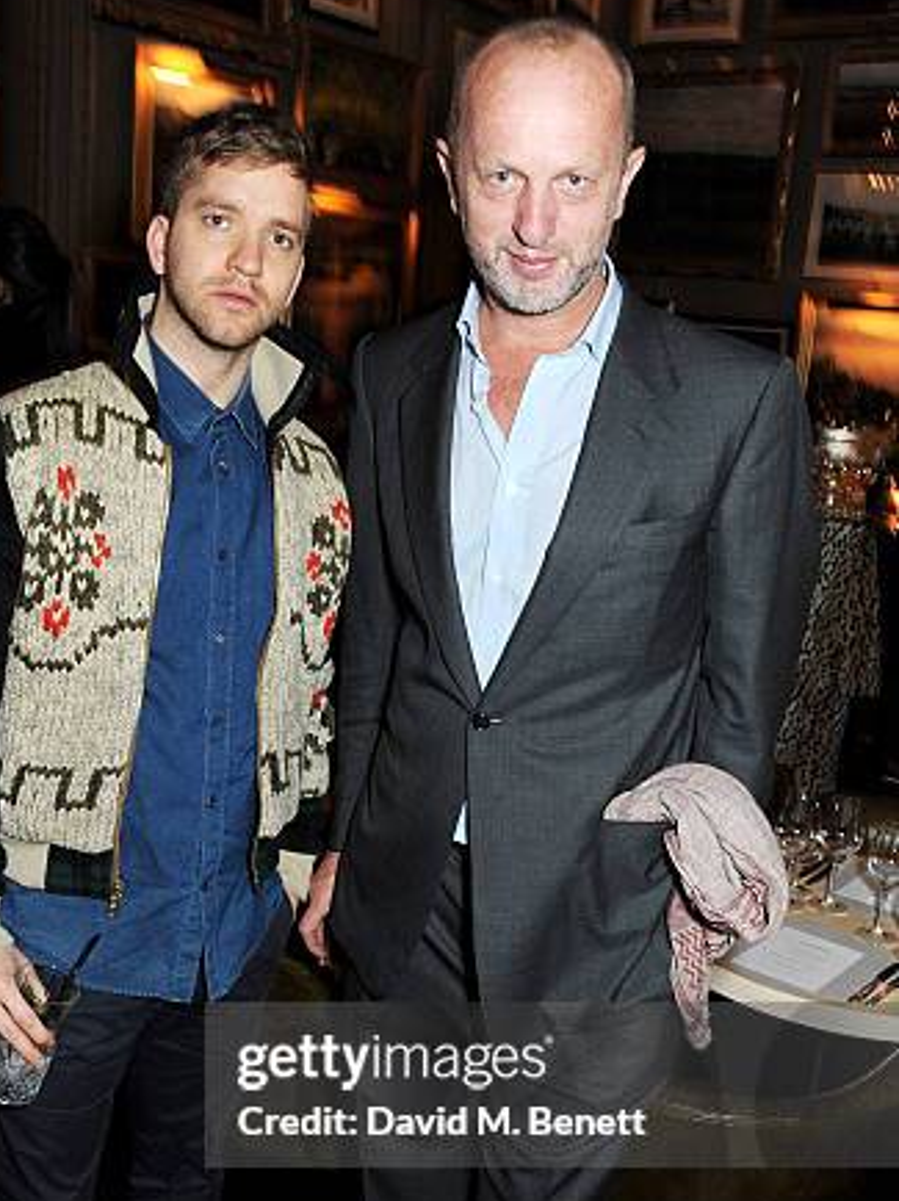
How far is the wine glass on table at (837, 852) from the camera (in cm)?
288.9
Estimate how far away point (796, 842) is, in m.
2.88
